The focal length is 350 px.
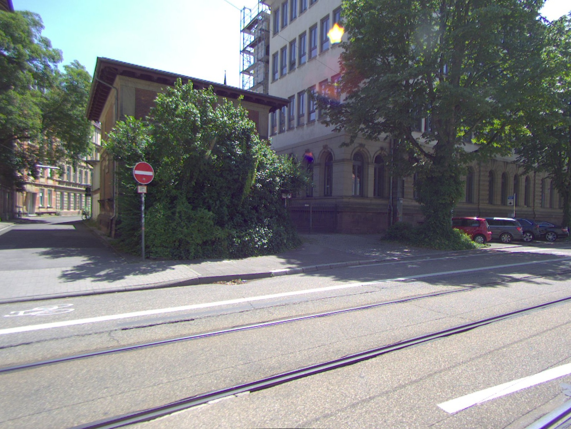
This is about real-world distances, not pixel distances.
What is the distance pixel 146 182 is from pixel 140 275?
4.97 metres

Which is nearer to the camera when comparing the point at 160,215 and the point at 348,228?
the point at 160,215

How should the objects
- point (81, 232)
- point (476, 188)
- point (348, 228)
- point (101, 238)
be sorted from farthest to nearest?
1. point (476, 188)
2. point (348, 228)
3. point (81, 232)
4. point (101, 238)

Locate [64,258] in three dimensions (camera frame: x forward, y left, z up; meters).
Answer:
(9.02, 5.63, -1.07)

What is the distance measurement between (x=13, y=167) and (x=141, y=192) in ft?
88.2

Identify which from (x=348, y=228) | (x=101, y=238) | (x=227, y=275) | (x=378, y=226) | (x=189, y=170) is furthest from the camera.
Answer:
(x=378, y=226)

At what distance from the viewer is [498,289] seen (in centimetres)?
667

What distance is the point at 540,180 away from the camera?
37.1m

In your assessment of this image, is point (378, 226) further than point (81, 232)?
Yes

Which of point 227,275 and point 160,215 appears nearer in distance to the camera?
point 227,275

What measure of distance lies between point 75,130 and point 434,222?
32.5 metres

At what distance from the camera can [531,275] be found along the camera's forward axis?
829cm

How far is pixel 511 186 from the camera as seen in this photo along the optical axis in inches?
1352

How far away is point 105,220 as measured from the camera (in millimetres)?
18127

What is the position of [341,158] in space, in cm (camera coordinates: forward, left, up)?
(2287, -362, 352)

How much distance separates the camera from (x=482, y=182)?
99.2 ft

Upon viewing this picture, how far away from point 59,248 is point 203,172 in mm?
4907

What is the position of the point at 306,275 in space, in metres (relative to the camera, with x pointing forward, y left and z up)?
(8.01, -0.49, -1.34)

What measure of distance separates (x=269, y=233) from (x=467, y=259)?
6.71m

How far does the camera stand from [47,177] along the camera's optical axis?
44.7m

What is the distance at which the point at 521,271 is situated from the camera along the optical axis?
9120 millimetres

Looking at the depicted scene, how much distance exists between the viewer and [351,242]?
15.4 m

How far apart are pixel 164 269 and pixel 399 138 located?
15730mm
